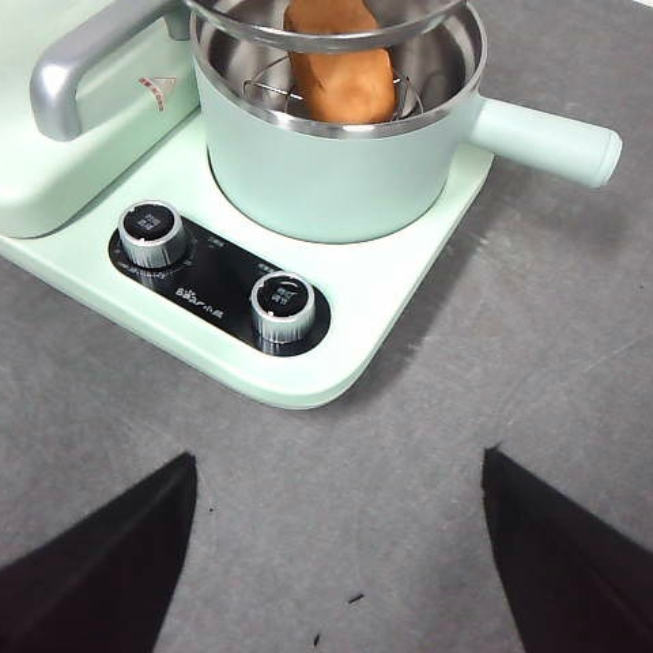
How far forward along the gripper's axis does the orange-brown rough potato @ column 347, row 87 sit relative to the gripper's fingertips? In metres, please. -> 0.244
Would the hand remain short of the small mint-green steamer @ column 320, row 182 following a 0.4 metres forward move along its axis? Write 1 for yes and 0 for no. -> 0
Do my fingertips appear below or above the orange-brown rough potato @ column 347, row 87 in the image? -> below
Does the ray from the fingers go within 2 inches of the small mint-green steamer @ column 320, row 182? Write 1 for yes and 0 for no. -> 1
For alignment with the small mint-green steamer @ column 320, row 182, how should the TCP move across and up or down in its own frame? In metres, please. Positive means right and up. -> -0.010, 0.026
